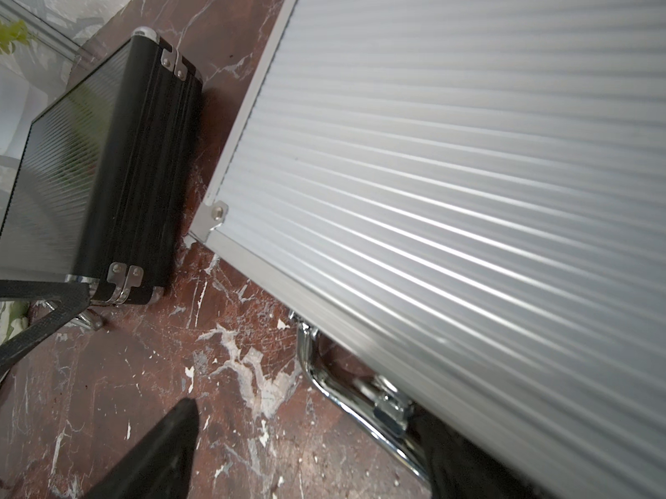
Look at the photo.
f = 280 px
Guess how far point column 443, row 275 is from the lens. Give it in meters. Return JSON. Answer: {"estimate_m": 0.075}
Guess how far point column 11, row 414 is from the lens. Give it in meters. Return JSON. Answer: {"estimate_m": 0.343}
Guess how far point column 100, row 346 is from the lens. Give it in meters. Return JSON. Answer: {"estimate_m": 0.263}
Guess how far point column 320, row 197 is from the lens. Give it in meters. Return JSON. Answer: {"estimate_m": 0.097}
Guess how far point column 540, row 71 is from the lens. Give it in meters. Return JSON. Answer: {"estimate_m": 0.075}
